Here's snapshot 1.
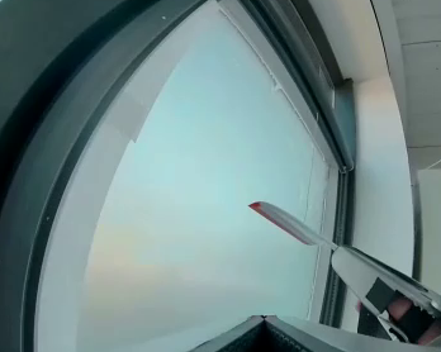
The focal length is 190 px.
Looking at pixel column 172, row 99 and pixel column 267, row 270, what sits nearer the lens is pixel column 172, row 99.
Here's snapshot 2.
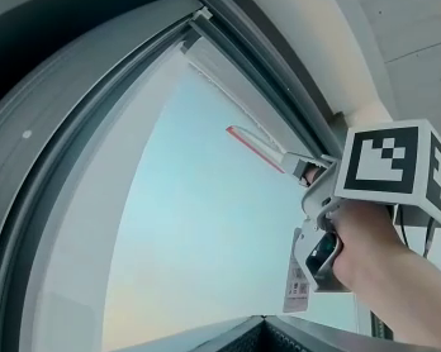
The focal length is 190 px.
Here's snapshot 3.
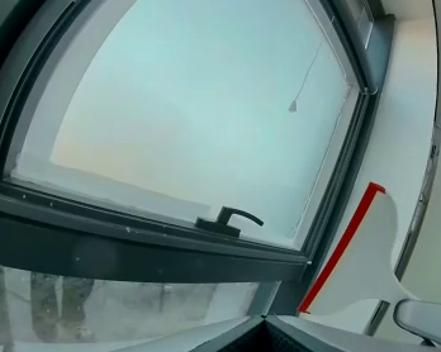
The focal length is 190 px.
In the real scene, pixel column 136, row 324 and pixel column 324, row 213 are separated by 68.1 cm, point to point.
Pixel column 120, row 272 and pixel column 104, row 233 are 7.1 cm apart.
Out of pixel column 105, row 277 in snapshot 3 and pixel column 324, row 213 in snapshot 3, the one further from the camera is pixel column 324, row 213 in snapshot 3.
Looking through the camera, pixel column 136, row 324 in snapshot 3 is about 37.2 cm away.
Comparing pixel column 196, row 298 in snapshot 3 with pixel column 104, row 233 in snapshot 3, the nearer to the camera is pixel column 104, row 233 in snapshot 3.
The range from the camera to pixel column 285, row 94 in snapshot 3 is 51.9 cm.
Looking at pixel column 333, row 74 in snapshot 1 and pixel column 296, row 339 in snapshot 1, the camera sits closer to pixel column 296, row 339 in snapshot 1.
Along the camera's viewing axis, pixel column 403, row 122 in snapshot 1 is 123.3 cm out.
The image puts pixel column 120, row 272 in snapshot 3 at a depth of 27.0 cm.
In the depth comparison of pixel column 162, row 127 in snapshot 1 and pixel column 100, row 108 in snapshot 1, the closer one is pixel column 100, row 108 in snapshot 1.
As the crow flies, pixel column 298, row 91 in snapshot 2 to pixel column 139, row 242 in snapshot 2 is 32.9 cm.
